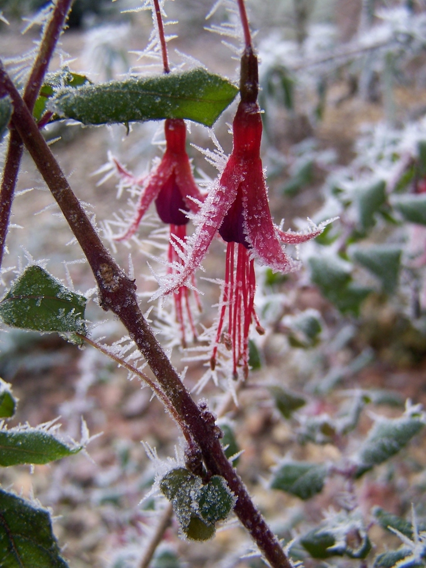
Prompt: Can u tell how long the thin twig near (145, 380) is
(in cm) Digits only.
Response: 2.3

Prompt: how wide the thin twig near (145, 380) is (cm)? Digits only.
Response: 0.1

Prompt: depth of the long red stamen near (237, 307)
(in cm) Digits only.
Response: 10.6

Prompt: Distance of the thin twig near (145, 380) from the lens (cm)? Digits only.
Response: 9.5

